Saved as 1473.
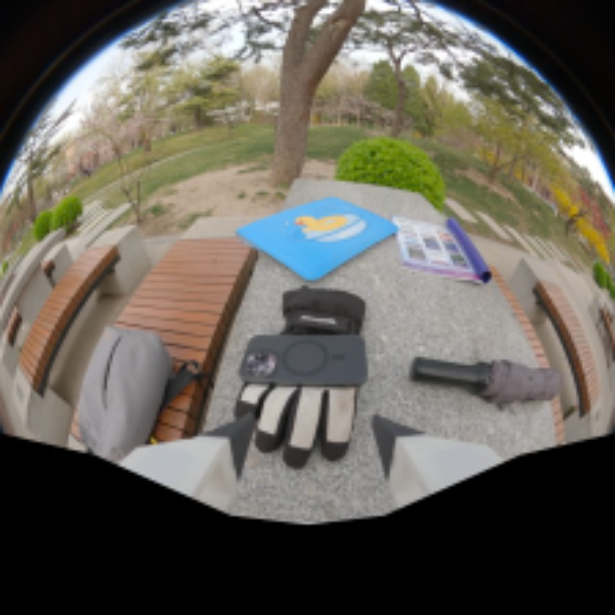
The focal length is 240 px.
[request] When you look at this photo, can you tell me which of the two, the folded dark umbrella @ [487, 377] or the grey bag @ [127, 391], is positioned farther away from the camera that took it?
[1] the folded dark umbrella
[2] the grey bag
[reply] 2
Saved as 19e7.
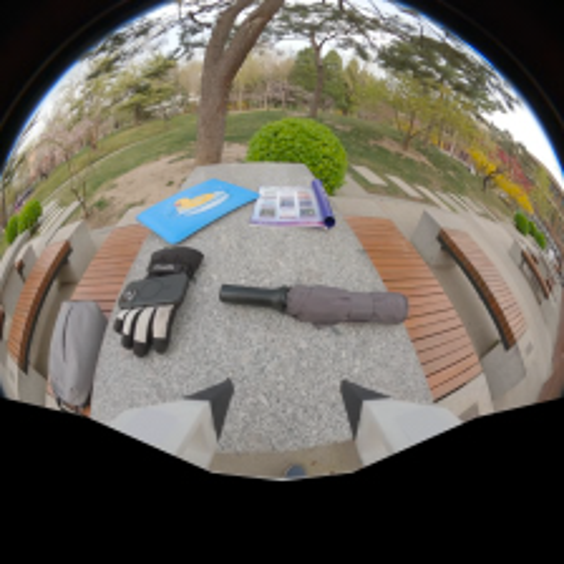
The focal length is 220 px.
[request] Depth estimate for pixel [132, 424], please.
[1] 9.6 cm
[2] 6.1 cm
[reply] 2
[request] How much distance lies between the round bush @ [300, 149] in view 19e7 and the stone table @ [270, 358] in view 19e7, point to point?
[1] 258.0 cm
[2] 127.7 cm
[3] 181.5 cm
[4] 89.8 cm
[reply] 3
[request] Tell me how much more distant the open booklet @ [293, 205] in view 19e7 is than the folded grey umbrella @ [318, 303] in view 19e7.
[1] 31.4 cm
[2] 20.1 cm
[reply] 1
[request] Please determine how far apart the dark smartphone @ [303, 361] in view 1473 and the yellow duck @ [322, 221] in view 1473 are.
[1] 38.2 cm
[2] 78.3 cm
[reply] 1
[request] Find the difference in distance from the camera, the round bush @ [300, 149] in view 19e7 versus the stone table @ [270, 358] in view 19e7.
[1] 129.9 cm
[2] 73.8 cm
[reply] 1
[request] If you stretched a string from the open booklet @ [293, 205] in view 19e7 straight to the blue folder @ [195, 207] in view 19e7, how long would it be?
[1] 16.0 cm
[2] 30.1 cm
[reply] 2
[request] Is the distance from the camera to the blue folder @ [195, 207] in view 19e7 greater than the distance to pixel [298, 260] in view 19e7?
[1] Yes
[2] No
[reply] 1
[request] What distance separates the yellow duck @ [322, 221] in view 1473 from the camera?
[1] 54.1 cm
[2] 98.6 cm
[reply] 1
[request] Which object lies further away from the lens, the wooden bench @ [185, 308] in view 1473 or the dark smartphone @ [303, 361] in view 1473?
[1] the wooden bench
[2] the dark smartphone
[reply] 1
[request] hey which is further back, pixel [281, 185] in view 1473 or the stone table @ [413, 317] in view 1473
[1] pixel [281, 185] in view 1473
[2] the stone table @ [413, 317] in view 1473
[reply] 1
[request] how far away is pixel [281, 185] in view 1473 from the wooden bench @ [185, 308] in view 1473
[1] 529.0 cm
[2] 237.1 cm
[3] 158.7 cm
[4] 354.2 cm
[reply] 2
